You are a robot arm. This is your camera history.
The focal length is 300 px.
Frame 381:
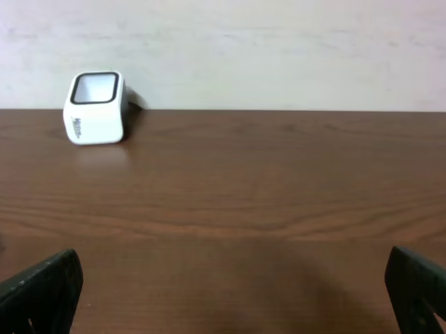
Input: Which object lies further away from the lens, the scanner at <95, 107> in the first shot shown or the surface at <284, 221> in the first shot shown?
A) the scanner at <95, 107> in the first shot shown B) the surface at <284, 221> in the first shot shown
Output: A
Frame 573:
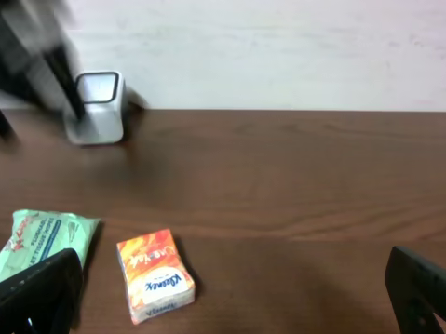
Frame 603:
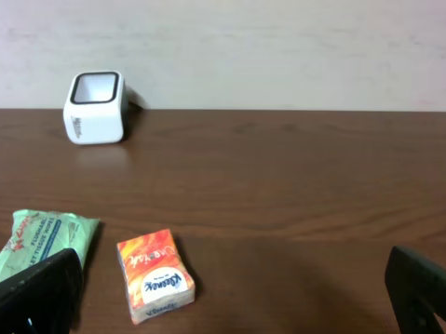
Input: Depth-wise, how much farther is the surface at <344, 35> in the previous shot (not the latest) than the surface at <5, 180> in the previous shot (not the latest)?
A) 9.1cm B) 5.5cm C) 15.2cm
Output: A
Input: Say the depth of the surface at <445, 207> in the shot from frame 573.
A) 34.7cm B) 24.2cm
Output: A
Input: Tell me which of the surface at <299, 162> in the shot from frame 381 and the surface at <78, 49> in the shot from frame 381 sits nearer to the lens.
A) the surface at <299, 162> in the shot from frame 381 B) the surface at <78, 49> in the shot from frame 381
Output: A
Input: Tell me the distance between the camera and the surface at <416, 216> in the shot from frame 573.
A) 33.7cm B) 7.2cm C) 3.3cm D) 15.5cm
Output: A
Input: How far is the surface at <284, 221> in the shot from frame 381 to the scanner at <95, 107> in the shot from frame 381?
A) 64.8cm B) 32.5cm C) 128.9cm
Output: B
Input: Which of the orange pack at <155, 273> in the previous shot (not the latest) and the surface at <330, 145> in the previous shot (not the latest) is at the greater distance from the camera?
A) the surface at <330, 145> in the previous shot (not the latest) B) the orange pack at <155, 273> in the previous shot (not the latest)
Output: A
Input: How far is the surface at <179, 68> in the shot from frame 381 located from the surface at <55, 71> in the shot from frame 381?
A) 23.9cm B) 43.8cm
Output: A
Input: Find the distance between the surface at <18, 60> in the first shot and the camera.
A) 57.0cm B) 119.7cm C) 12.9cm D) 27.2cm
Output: A
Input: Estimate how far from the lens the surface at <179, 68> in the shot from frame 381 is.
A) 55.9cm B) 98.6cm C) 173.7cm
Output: A
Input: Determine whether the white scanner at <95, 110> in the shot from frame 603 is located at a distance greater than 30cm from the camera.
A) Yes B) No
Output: A
